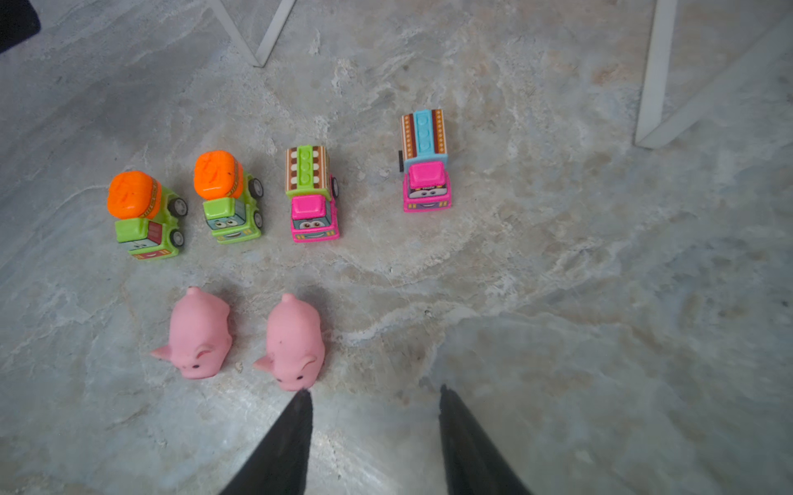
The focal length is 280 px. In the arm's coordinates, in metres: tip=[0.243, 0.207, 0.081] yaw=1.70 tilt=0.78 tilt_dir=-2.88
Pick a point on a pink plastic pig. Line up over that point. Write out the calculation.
Pink plastic pig: pixel (199, 339)
Where the gripper would land: (389, 377)
Offset right in the image: about -0.105 m
Offset up in the image: about 0.021 m
Image right, in the arm's axes = (cos(yaw), sin(yaw)) = (cos(1.70), sin(1.70)) = (-0.129, 0.992)
Image up, in the arm's axes = (-sin(yaw), cos(yaw)) = (-0.992, -0.129)
Move = offset right * image right + offset up * image up = -0.105 * (-0.129, 0.992) + 0.021 * (-0.992, -0.129) = (-0.007, -0.107) m
Goal = tip + move = (0.243, 0.207) + (-0.007, -0.107) = (0.236, 0.100) m
Distance to move = sqrt((-0.007)^2 + (-0.107)^2) = 0.107 m
Lined up to begin with (within 0.02 m)? 0.107 >= 0.02, so no
